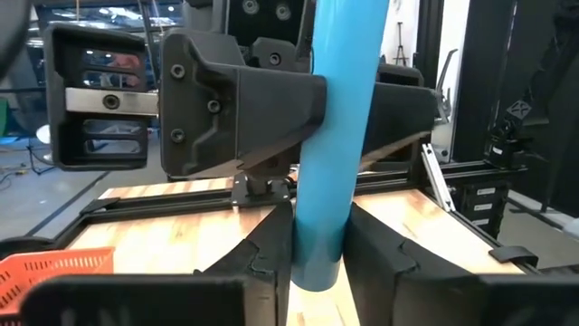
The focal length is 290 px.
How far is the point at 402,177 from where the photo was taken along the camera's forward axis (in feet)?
2.288

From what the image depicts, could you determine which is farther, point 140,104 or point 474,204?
point 474,204

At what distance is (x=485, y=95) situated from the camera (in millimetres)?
2448

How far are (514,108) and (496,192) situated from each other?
19.9cm

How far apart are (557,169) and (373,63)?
2.584 m

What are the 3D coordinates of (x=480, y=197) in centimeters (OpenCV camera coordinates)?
(45.4, 7.7, 69.6)

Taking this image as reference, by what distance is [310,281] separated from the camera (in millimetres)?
95

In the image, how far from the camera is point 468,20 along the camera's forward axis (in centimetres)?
249.1

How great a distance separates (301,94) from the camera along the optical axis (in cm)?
7.1

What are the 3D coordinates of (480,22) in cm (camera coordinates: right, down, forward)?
(155.0, -117.3, 236.8)

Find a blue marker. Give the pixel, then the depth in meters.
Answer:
[330,144], 0.078 meters

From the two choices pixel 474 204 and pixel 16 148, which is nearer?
pixel 474 204

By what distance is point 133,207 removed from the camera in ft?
2.088

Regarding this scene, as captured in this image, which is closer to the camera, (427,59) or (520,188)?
(427,59)

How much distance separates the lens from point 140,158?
135 mm

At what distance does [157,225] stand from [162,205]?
6.9 centimetres

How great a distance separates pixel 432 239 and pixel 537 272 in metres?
0.140

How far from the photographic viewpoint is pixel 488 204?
70.3cm
